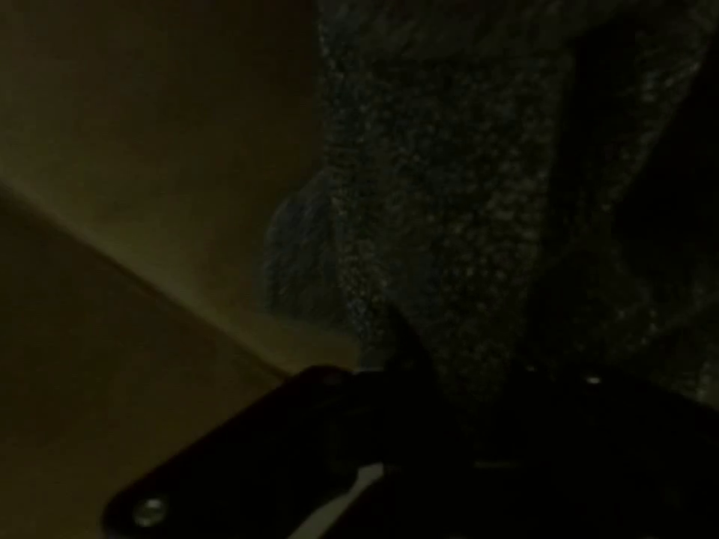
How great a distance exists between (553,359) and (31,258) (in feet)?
0.780

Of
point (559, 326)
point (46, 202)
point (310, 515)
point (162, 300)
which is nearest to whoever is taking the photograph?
point (310, 515)

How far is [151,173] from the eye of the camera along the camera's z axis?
9.57 inches

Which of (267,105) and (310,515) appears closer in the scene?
(310,515)

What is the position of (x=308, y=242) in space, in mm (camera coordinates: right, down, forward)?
(-24, -13, 257)

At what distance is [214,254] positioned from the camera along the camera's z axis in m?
0.274

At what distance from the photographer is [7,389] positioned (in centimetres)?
28.0

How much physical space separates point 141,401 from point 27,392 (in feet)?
0.195

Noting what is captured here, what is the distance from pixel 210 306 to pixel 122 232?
0.202 ft

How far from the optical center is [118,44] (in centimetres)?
21.0

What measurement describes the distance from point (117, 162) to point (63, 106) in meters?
0.030

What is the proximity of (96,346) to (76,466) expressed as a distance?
3.34 inches

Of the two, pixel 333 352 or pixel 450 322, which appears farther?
pixel 333 352

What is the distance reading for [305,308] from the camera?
0.270 metres

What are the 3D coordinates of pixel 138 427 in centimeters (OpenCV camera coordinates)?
(-13.1, 9.4, 31.9)

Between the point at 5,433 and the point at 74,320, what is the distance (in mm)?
80

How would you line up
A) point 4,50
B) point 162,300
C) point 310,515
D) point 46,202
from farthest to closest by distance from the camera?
1. point 162,300
2. point 46,202
3. point 4,50
4. point 310,515

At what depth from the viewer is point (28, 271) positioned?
0.849ft

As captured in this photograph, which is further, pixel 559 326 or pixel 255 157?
pixel 255 157

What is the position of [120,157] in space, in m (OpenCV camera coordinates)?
(-0.105, -0.049, 0.237)

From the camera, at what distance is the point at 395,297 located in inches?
5.13

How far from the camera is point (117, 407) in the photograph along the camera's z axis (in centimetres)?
30.8

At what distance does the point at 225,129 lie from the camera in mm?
234
